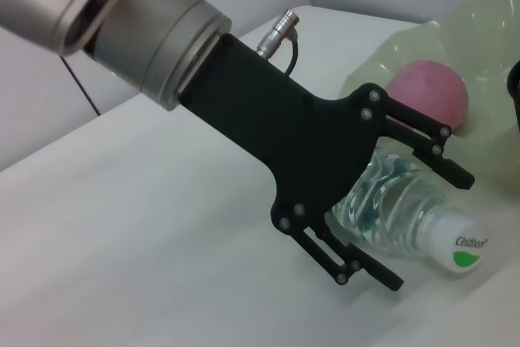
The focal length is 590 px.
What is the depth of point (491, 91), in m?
0.501
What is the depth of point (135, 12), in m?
0.259
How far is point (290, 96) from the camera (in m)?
0.281
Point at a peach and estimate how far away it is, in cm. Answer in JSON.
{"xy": [429, 98], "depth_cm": 42.5}
